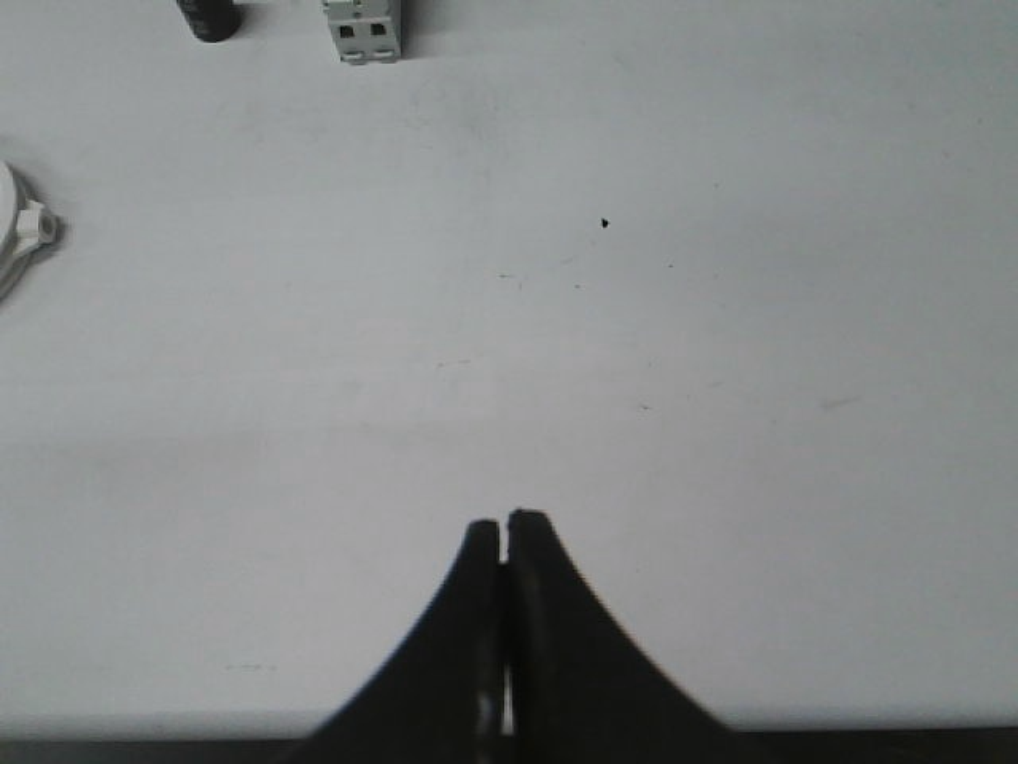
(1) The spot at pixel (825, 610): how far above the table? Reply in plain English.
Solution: It's 0.0 centimetres up.
